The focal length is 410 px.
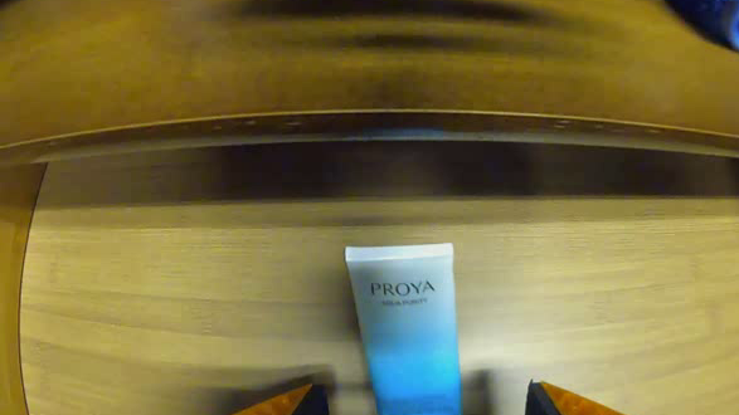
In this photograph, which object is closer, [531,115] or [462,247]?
[531,115]

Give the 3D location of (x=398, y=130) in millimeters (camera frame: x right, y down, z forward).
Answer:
(6, -20, 92)

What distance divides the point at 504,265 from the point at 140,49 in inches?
6.54

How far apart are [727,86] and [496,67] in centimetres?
8.7

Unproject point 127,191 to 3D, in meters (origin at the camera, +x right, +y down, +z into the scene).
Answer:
(-0.127, -0.011, 0.189)

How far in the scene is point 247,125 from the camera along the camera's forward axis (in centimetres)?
9.0

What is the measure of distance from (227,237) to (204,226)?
0.52 inches

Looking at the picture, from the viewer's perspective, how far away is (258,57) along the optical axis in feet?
0.316

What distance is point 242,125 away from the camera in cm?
9.1

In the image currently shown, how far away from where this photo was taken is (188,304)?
172mm

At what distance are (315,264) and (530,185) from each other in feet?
0.340

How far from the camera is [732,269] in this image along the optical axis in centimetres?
15.9

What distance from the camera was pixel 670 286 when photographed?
0.160 metres

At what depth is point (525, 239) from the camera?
0.170 m

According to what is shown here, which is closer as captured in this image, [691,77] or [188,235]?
[691,77]

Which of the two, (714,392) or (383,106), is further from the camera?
(714,392)

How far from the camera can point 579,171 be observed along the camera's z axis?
0.177 meters
